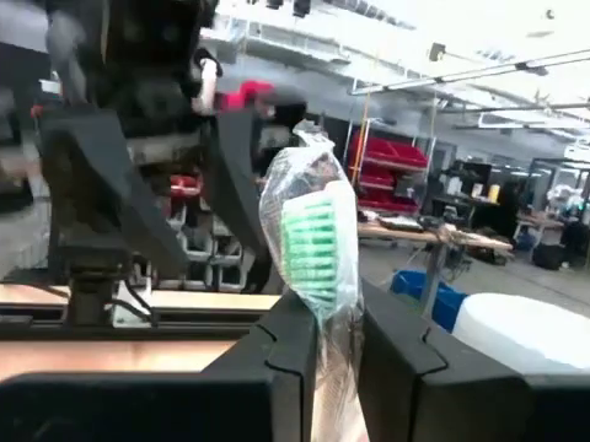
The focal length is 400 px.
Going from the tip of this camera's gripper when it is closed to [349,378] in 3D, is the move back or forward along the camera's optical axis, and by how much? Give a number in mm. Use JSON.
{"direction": "back", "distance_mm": 19}

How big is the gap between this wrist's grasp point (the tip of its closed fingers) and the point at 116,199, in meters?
0.10

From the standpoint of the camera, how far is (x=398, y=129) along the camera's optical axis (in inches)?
206.91

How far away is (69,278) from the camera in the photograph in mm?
522

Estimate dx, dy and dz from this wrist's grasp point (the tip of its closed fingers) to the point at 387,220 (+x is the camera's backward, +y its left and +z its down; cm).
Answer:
(-256.2, -61.2, -2.2)

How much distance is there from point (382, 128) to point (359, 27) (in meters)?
1.26

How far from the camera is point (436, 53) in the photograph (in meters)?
4.82

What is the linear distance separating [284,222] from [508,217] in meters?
5.11

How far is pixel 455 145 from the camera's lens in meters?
5.30

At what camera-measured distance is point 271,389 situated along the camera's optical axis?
34mm

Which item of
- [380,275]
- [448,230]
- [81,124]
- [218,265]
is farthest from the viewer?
[380,275]

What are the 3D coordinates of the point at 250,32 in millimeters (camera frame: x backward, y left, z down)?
(-4711, 534, -2242)

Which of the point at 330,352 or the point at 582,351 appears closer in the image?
the point at 330,352

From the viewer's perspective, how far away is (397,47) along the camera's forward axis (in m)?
4.81

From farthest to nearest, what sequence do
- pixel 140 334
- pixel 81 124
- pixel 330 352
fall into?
pixel 140 334 > pixel 81 124 > pixel 330 352

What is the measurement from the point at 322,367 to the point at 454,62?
5460mm

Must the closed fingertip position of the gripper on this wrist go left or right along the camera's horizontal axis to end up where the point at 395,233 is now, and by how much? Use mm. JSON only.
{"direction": "right", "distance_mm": 617}

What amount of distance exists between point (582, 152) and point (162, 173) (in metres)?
6.25

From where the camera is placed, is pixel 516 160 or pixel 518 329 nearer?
pixel 518 329

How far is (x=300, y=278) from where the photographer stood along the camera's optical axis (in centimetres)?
9.4

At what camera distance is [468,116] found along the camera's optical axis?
17.267ft

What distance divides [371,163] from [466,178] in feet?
3.69

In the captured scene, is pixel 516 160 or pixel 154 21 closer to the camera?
pixel 154 21

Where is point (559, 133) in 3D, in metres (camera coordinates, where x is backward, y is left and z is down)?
(-5.177, -3.457, -1.146)

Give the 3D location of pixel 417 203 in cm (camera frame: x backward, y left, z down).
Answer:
(-421.5, -129.4, -18.7)

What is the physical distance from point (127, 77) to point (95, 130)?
0.139 ft

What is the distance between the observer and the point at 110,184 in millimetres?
159
